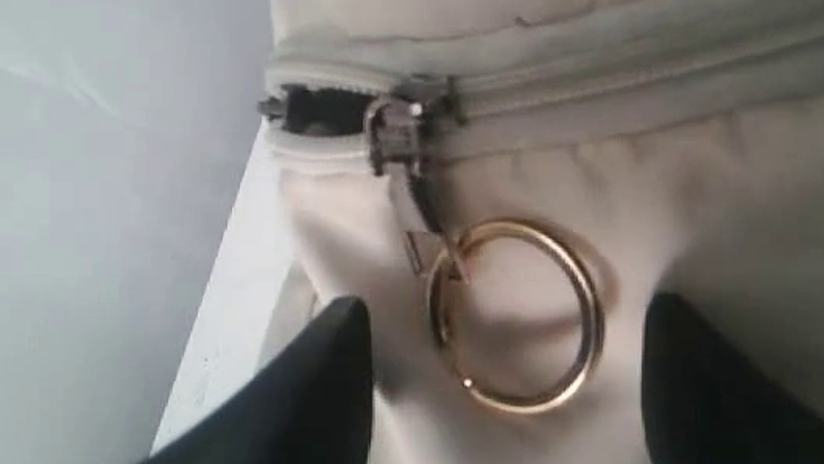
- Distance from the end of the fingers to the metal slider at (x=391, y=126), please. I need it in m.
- 0.039m.
